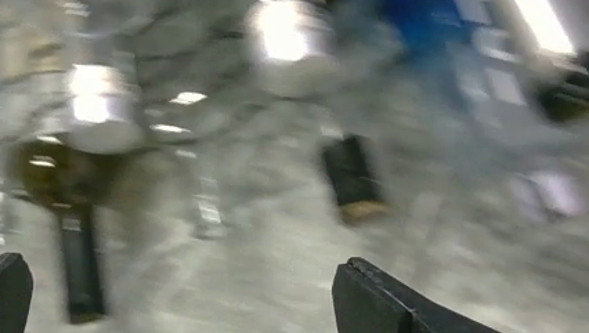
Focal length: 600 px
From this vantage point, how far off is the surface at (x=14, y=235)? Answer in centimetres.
45.0
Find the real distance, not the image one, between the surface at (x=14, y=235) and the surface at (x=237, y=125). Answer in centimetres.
20.0
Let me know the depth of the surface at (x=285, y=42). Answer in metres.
0.256
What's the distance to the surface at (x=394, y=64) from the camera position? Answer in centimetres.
42.2
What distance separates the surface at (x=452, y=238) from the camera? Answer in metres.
0.379
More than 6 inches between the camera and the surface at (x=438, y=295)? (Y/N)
Y
